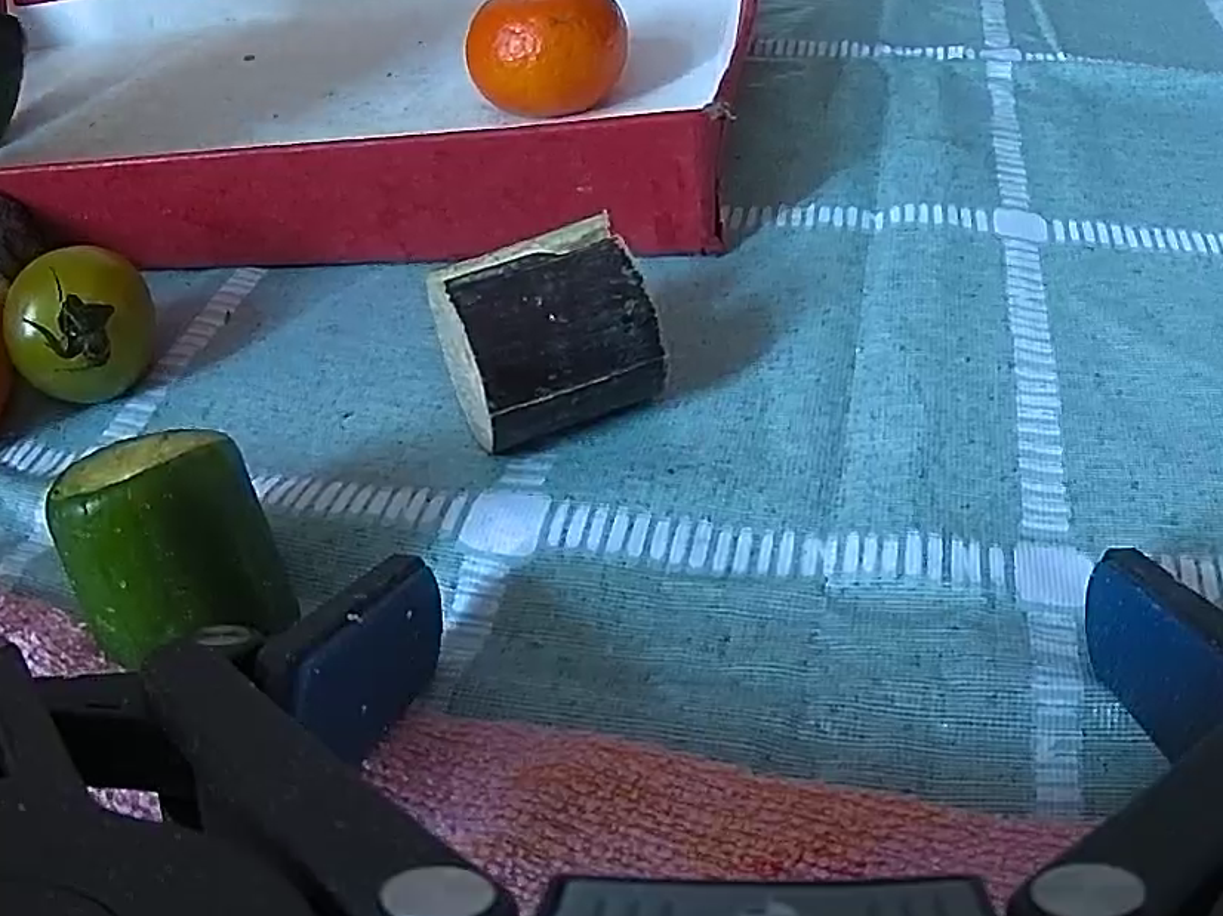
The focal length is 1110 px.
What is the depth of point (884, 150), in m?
0.28
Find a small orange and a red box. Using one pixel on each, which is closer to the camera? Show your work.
Small orange: at (550, 43), depth ≈ 28.0 cm
Red box: at (138, 170), depth ≈ 22.2 cm
Depths: 22.2 < 28.0
Answer: red box
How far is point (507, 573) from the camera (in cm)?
16.5
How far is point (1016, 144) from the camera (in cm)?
28.4
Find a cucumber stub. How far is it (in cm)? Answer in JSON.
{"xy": [163, 537], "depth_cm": 13.2}
